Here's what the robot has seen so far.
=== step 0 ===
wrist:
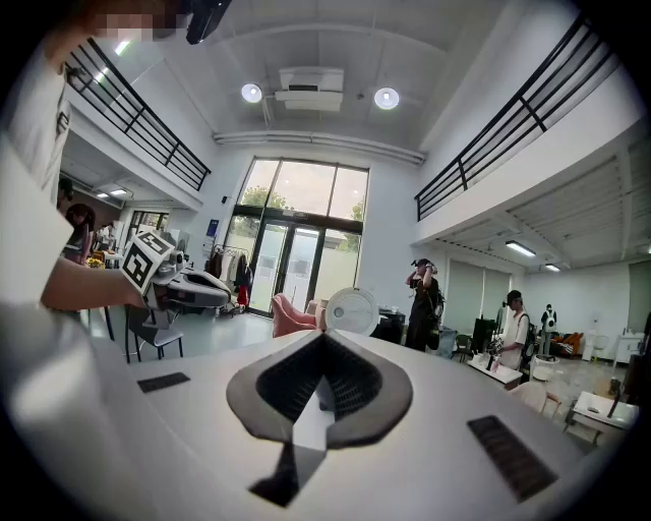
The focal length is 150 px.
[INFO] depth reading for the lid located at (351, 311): 2.4 feet.
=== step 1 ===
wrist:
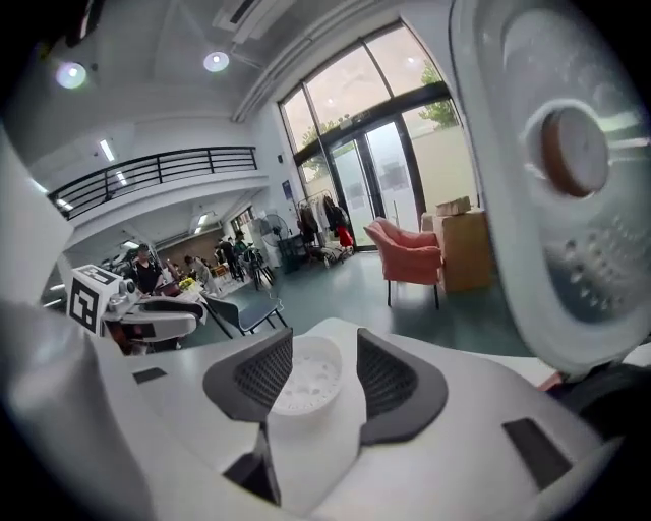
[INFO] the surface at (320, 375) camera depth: 1.0 feet.
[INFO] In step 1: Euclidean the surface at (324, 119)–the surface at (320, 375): 13.6 feet.
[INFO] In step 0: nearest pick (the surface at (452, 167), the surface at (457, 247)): The surface at (452, 167).
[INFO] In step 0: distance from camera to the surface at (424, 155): 11.0 feet.
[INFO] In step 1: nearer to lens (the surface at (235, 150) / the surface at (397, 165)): The surface at (397, 165).
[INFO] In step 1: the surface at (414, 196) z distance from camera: 7.8 feet.
